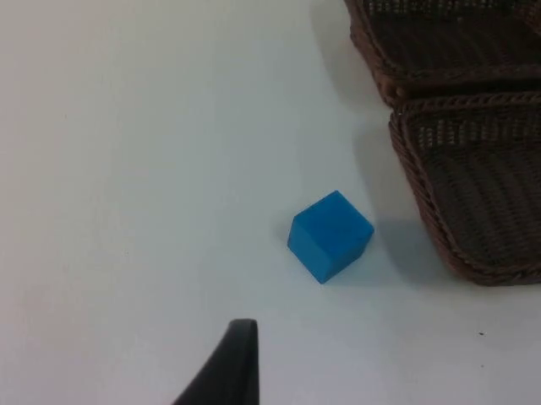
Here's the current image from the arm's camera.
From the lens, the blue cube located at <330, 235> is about 0.42 metres away.
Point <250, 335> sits 0.11 metres from the camera.
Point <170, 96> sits 0.55 metres from the camera.
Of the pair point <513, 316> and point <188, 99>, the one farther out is point <188, 99>.
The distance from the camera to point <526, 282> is 0.41 metres.
